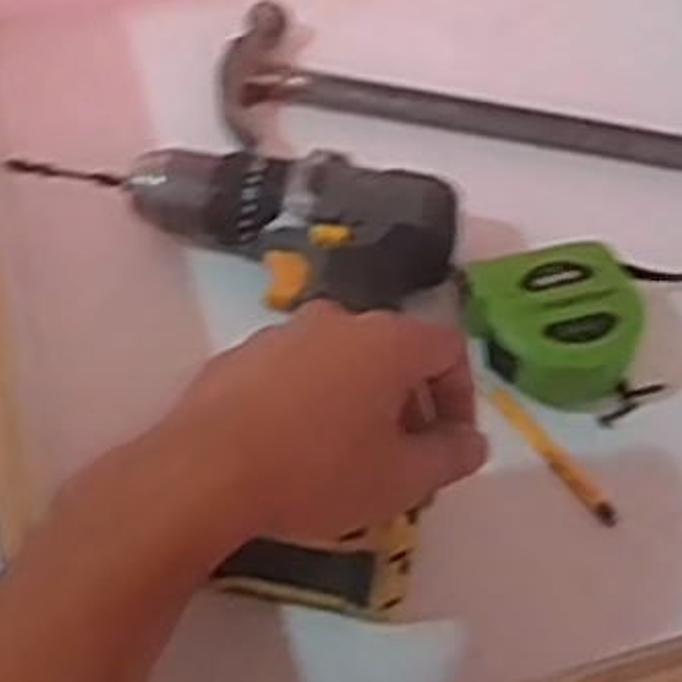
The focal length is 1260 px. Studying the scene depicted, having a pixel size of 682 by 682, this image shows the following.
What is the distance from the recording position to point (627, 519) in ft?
1.856

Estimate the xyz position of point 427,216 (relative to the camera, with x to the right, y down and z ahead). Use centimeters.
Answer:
(4.1, -5.9, 59.4)

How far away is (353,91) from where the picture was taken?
0.678 meters

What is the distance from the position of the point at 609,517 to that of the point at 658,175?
0.661ft

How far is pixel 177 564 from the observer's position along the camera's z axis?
36.0 centimetres

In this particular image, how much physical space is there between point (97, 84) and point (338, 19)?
0.146m

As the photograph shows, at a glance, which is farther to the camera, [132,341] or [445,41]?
[445,41]

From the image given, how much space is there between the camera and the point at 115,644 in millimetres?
341

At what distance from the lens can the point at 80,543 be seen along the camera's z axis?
0.346 metres

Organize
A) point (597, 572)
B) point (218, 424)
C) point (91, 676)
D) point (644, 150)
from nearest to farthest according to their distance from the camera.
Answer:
point (91, 676), point (218, 424), point (597, 572), point (644, 150)

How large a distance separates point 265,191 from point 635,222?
20.0 centimetres

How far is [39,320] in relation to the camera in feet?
1.908

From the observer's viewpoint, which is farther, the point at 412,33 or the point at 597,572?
the point at 412,33

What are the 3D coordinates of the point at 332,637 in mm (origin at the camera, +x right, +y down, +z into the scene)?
(-3, 124, 526)

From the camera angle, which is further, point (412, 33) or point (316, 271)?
point (412, 33)

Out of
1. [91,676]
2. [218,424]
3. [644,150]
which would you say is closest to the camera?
[91,676]

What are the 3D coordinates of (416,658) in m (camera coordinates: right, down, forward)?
(0.031, 0.132, 0.524)

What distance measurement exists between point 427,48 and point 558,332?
0.237m

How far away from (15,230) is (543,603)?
304 mm

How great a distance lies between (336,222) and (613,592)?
20.9cm

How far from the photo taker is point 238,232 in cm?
61.6

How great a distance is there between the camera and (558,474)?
57.1cm

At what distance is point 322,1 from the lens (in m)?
0.739
